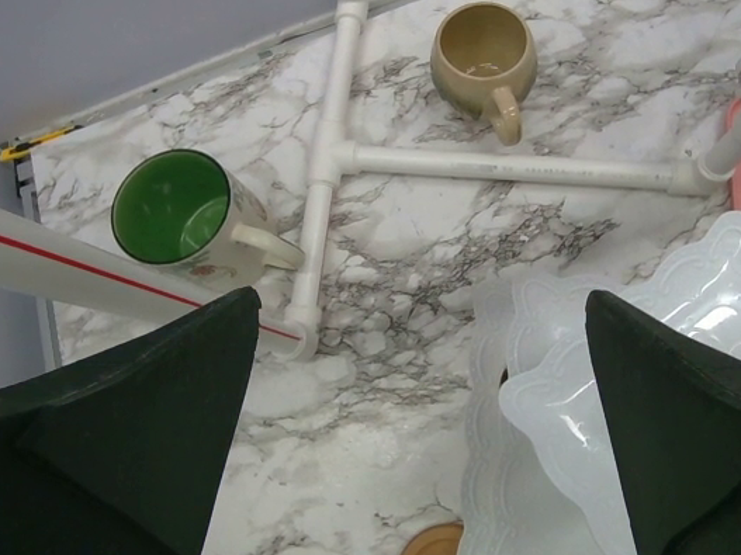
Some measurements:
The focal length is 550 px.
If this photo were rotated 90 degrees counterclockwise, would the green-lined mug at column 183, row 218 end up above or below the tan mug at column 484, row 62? below
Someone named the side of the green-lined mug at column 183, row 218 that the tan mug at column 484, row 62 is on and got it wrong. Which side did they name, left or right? left
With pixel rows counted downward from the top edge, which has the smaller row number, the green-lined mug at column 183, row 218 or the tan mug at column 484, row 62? the tan mug
